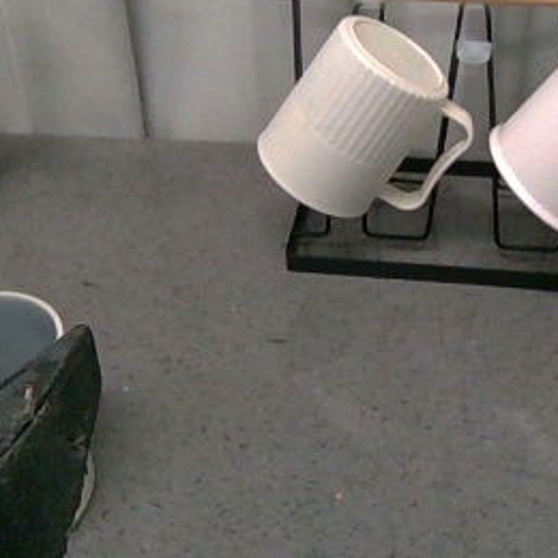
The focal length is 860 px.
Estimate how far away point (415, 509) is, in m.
0.405
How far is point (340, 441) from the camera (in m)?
0.440
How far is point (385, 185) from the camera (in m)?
0.521
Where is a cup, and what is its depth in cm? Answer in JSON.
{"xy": [370, 93], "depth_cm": 47.0}
